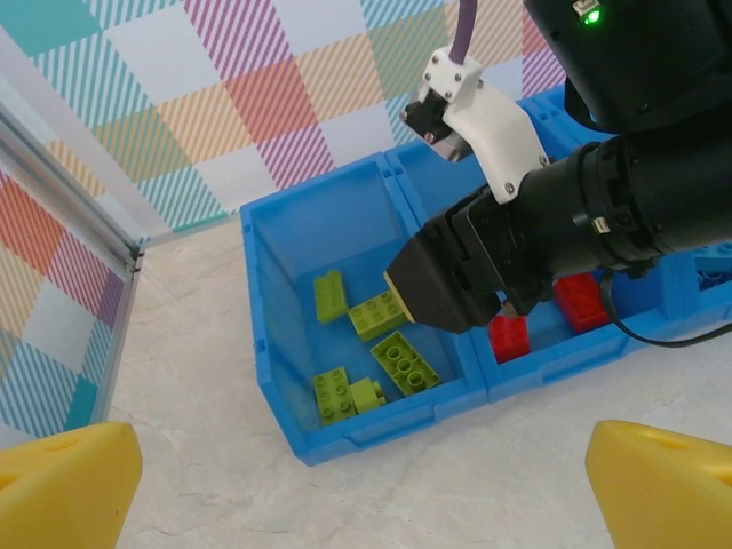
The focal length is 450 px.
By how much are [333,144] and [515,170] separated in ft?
1.356

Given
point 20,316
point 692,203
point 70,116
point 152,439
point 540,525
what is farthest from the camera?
point 70,116

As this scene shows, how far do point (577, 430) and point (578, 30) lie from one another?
300 mm

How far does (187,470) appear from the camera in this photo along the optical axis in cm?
41.1

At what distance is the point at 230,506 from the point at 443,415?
19.8 centimetres

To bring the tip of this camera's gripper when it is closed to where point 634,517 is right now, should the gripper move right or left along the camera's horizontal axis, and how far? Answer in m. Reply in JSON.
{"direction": "right", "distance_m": 0.048}

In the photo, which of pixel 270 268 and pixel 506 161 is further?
pixel 270 268

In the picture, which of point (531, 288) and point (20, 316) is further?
point (20, 316)

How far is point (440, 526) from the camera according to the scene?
330 millimetres

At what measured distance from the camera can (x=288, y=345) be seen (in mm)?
389

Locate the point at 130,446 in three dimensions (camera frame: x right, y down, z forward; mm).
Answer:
(-47, 35, 91)

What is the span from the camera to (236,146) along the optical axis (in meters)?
0.580

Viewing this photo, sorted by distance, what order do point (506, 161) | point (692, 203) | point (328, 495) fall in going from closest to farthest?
1. point (692, 203)
2. point (506, 161)
3. point (328, 495)

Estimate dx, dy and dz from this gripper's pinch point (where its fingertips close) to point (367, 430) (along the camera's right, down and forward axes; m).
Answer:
(0.005, 0.082, 0.248)

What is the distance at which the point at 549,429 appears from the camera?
35.2 centimetres

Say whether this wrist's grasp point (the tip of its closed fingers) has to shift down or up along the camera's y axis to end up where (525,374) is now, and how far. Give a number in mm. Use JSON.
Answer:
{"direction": "down", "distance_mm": 37}

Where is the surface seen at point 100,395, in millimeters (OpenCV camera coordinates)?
(-313, 144, 537)

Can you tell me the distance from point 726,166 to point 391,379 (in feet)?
0.999

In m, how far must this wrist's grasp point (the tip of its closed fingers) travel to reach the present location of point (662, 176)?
0.154

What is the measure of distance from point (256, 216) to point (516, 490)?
1.080 ft

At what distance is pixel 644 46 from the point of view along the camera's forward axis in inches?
5.45

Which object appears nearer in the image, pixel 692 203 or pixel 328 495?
pixel 692 203

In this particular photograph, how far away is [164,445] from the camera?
432mm

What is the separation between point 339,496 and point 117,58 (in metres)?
0.496

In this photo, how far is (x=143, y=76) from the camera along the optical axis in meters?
0.498

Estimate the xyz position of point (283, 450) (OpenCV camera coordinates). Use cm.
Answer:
(-6.8, 15.5, 39.9)

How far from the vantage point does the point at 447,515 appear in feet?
1.095
